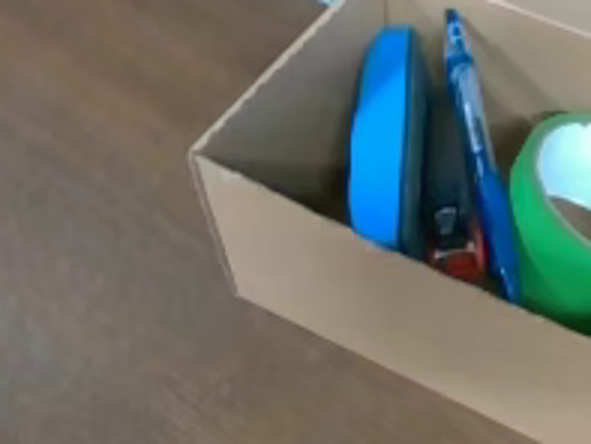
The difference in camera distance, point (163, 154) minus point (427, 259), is 13 centimetres.
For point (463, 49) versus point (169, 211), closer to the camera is point (463, 49).
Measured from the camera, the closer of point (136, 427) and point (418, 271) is point (418, 271).
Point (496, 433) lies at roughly 40 centimetres from the camera.
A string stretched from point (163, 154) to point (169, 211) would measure 4 centimetres.
